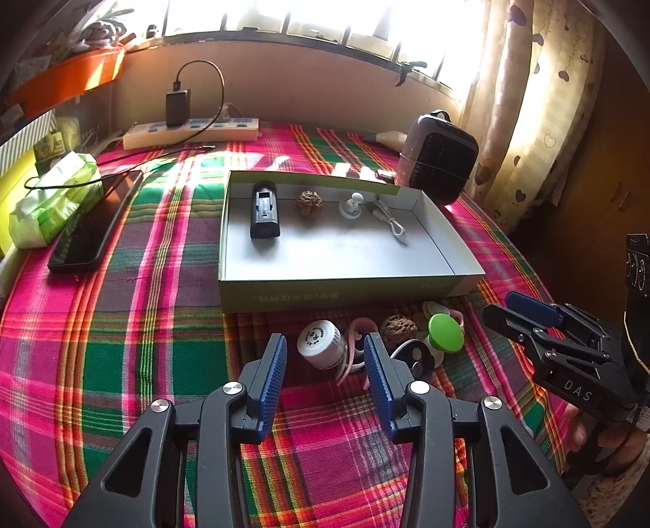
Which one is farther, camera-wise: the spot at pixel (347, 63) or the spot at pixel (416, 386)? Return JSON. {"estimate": "spot at pixel (347, 63)"}
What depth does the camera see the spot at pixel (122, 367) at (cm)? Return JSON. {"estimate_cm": 11.6}
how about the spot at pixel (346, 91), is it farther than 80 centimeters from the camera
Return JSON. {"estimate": false}
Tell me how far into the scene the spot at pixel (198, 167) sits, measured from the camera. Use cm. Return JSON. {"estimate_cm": 28.0}
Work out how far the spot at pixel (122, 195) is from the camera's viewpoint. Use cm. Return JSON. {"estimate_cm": 20.1}
